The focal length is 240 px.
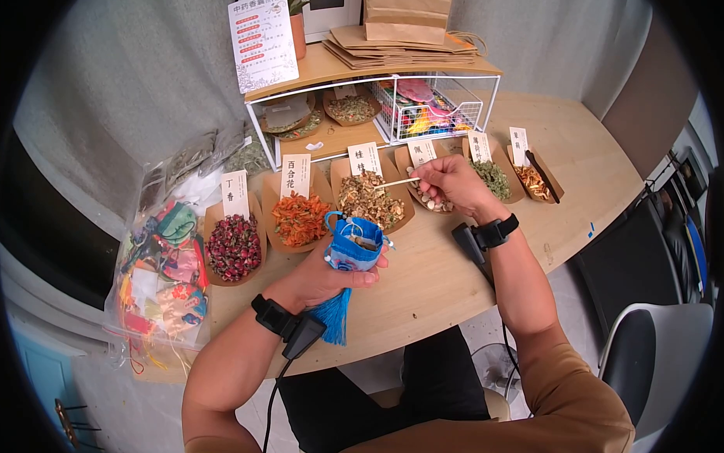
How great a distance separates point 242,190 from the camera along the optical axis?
1.305 feet

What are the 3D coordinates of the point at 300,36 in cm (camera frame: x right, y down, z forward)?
(-11.3, -35.2, 32.7)

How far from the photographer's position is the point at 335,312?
33.0 cm

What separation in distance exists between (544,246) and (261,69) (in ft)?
1.996

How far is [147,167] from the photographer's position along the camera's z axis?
0.462 metres

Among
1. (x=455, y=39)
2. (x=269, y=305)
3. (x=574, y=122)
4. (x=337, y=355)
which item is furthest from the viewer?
(x=574, y=122)

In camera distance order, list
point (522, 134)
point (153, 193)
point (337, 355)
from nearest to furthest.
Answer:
point (337, 355) < point (153, 193) < point (522, 134)

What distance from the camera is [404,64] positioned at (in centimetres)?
33.3

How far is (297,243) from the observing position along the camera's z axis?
371mm

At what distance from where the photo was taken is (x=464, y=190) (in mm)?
308

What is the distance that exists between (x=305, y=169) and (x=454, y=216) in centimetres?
28.4

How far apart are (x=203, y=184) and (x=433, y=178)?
463 mm

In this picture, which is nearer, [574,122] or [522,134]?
[522,134]

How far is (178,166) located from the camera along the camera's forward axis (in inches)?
16.28

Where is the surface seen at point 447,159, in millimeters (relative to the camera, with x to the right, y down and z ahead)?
(129, -100, 333)

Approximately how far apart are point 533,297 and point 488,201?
16.0 centimetres

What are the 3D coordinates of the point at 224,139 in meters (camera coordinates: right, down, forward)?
(-0.305, -0.193, 0.439)

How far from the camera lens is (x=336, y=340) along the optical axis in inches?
12.41

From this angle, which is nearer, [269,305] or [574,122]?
[269,305]

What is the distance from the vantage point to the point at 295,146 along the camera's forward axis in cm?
46.3

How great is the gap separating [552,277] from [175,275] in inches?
63.63

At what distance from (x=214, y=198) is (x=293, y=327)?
0.329 metres

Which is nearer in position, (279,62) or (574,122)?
(279,62)
